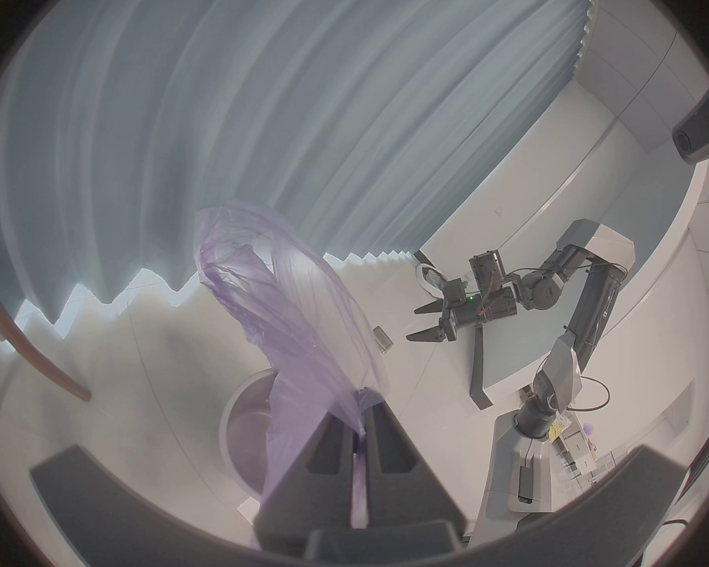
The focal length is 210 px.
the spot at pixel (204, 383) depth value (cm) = 40.6
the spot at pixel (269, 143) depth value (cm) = 41.5
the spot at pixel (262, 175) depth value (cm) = 46.1
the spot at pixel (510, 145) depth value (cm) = 140.3
